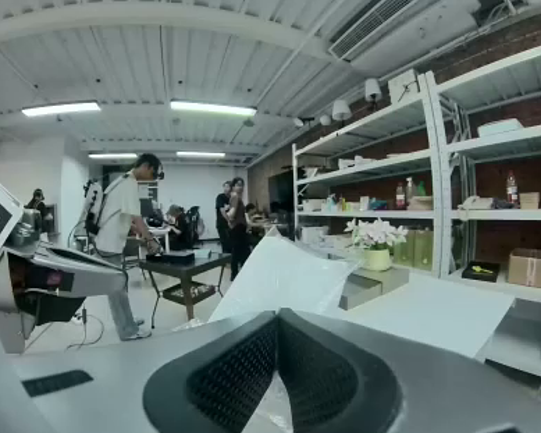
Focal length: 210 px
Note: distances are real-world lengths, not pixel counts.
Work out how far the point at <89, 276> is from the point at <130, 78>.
3.29 meters.
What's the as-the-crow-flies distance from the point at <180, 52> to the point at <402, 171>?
2.82 meters.
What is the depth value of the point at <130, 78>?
2.23 meters.
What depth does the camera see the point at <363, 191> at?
2.54 meters.
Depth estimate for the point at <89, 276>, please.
0.17 meters.
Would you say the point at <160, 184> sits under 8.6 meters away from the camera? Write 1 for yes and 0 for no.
1
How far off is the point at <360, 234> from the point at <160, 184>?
5.71 meters.
